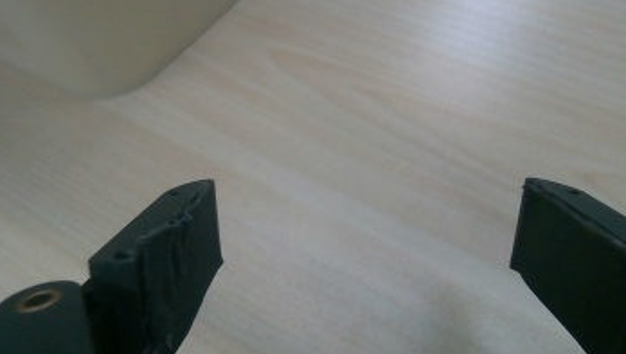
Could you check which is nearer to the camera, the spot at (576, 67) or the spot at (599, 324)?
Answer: The spot at (599, 324).
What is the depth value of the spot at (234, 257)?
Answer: Approx. 141mm.
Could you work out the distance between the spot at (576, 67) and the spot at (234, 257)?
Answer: Approx. 180mm.
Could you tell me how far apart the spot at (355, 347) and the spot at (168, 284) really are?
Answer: Approx. 76mm.
